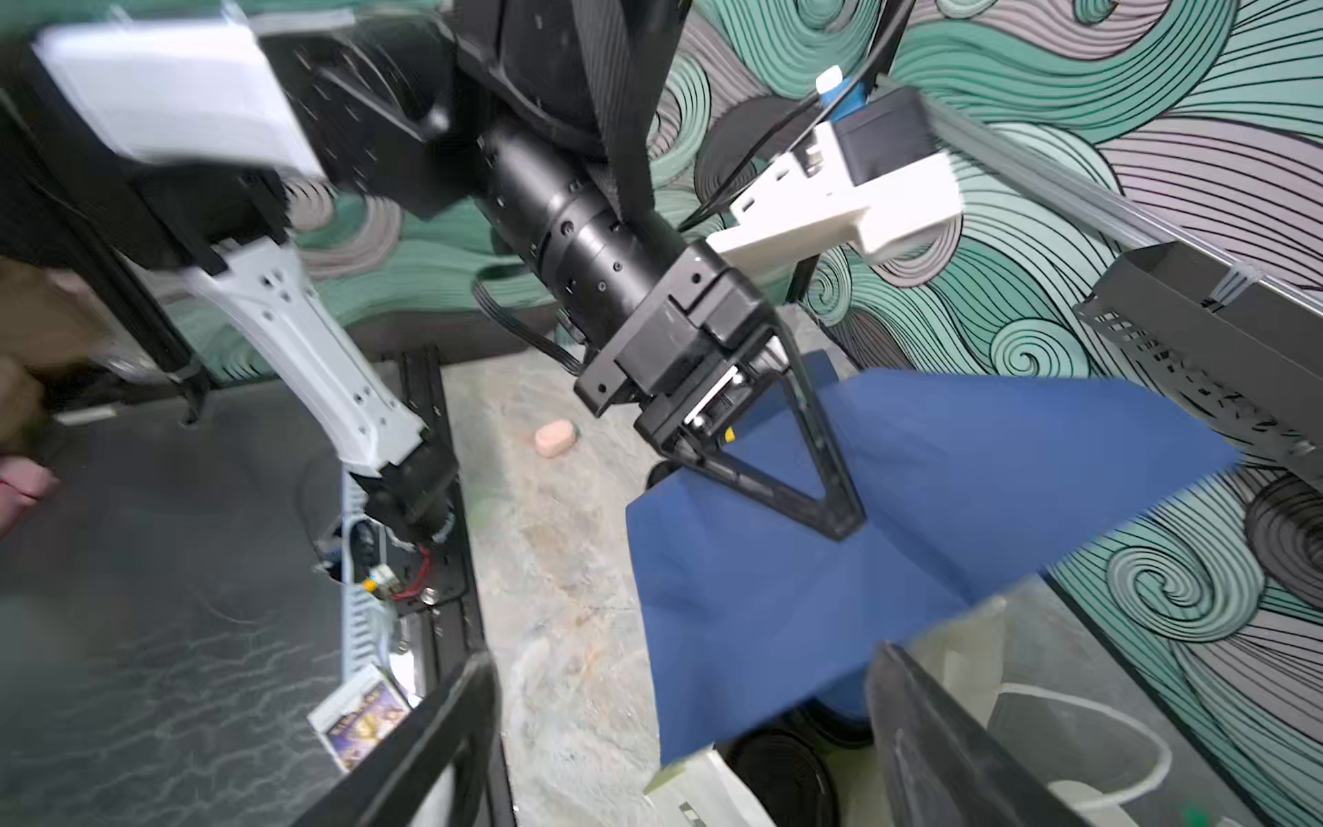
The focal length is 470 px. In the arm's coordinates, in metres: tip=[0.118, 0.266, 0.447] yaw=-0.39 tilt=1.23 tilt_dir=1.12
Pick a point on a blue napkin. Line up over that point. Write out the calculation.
Blue napkin: pixel (999, 469)
Going straight down, the gripper lands: below the picture
Error right in the picture ≈ 0.109 m
Error up in the picture ≈ 0.063 m
Picture right, in the arm's axes = (cos(yaw), sin(yaw)) = (cos(-0.39), sin(-0.39)) = (0.925, -0.380)
Picture up, in the arm's axes = (-sin(yaw), cos(yaw)) = (0.380, 0.925)
Move = error right × picture right + error up × picture up = 0.109 × (0.925, -0.380) + 0.063 × (0.380, 0.925) = (0.125, 0.017) m
Goal = tip + move = (0.118, 0.266) + (0.125, 0.017) = (0.243, 0.283) m
Length of the move = √(0.125² + 0.017²) = 0.126 m
Lined up before moving (within 0.02 m)? 0.126 ≥ 0.02, so no
